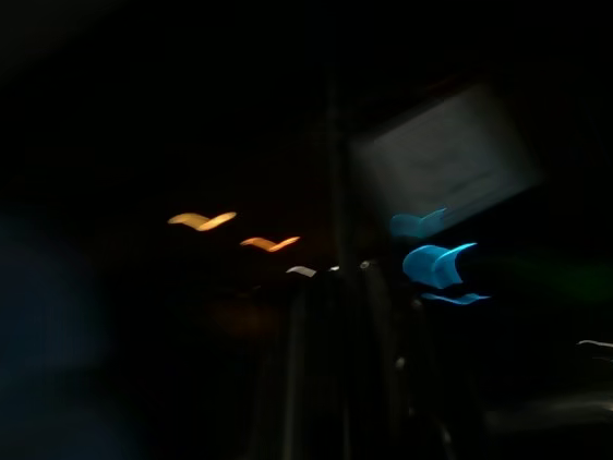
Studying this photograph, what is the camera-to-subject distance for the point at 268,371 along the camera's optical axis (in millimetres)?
71

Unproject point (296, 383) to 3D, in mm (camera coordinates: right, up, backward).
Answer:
(-1, -23, -68)

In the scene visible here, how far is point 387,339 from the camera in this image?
7.5cm

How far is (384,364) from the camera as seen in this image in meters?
0.072

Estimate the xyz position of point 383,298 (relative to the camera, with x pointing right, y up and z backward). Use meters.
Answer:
(0.014, -0.013, -0.083)

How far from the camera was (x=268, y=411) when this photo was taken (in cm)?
6.5

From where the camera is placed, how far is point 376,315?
3.17 inches

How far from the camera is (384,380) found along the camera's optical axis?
0.232 feet

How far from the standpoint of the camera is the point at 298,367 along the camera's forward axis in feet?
0.231

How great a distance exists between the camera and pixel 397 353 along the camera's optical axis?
2.85 inches

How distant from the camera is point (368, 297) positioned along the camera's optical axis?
3.36 inches

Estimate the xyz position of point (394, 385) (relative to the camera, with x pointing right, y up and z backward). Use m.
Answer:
(0.014, -0.024, -0.069)
